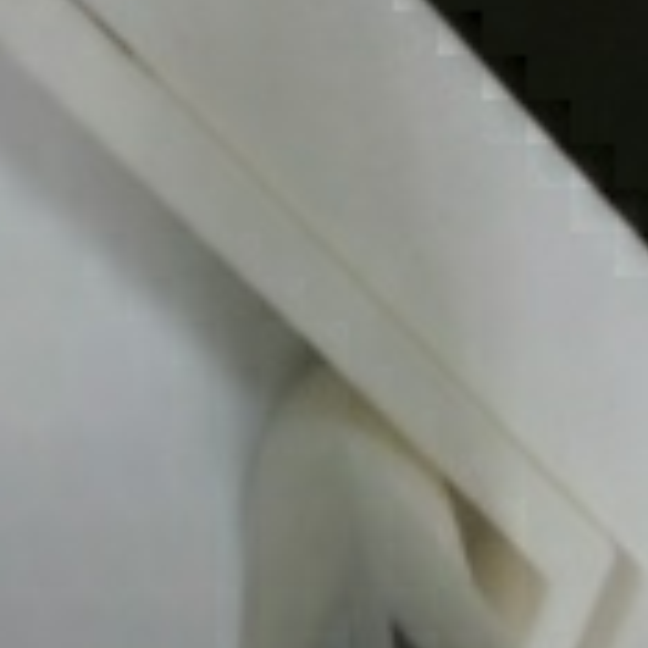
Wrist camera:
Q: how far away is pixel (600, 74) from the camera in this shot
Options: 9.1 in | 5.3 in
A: 5.3 in
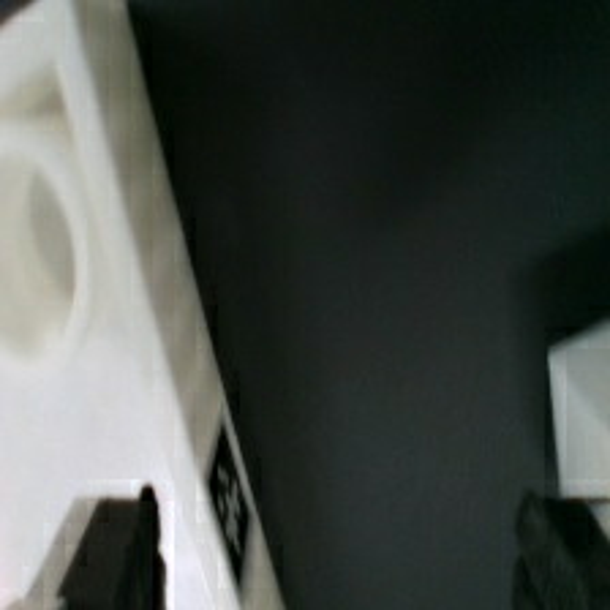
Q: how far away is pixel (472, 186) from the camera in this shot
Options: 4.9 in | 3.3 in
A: 4.9 in
